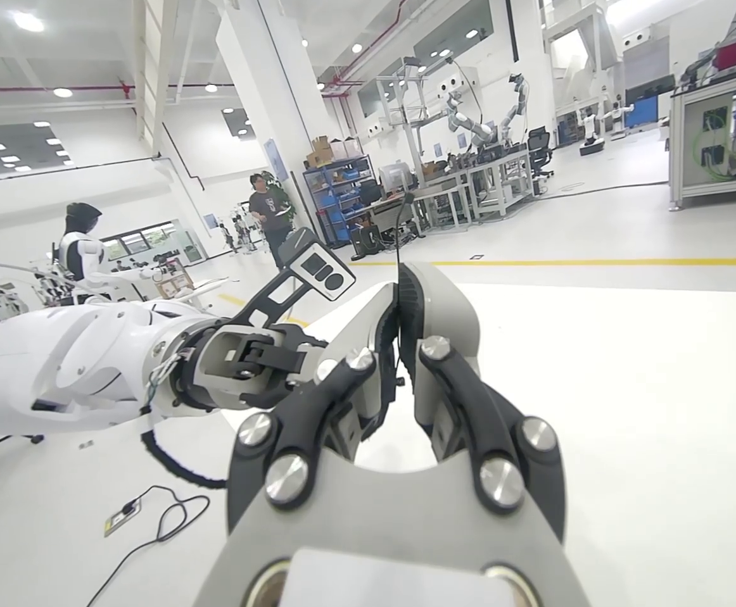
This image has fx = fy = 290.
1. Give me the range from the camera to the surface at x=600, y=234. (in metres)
About 2.222 metres.
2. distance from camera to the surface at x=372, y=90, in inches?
Maybe 245.5 inches.
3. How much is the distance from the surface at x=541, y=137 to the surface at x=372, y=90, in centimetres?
Just about 417.5 centimetres.
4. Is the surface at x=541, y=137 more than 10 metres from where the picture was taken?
No.
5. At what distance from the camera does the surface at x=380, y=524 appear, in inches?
The depth is 2.3 inches.
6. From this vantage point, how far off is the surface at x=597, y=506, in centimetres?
24.4 centimetres.
